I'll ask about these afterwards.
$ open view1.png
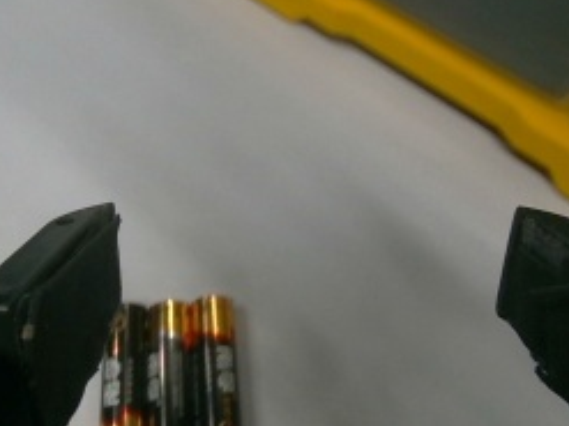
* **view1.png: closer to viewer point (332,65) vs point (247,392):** point (247,392)
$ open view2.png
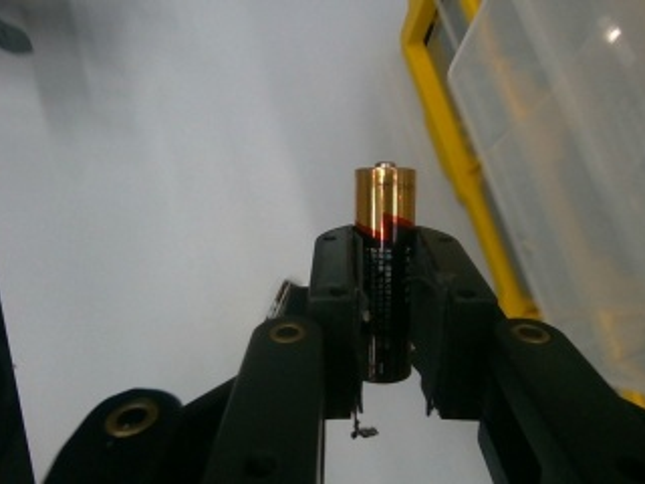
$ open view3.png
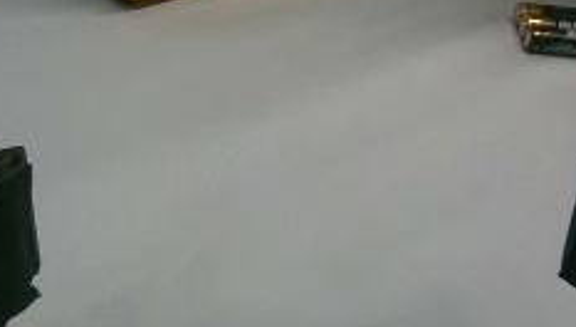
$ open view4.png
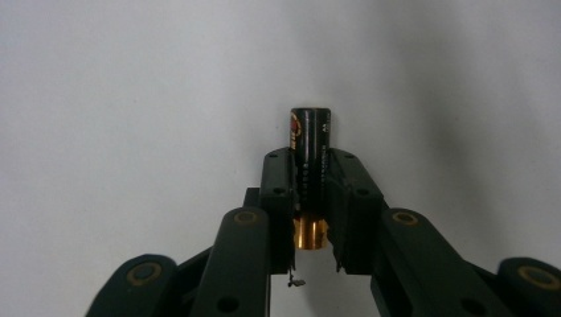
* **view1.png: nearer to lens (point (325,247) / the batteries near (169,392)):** the batteries near (169,392)
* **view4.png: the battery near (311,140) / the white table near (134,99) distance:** 7.1 cm
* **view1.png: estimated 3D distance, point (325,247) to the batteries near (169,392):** 7.7 cm
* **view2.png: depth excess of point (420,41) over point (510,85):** 11.1 cm
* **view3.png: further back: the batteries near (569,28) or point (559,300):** the batteries near (569,28)
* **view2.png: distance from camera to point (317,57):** 39.4 cm
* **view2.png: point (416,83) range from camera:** 37.5 cm
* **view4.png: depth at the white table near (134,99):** 10.9 cm
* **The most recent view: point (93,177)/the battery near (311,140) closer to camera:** the battery near (311,140)
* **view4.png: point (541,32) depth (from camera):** 10.6 cm
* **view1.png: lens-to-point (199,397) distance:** 15.1 cm
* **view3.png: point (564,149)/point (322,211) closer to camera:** point (322,211)
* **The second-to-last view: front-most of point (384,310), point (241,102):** point (384,310)
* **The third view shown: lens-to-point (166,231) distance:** 20.0 cm
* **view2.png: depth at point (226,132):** 37.8 cm
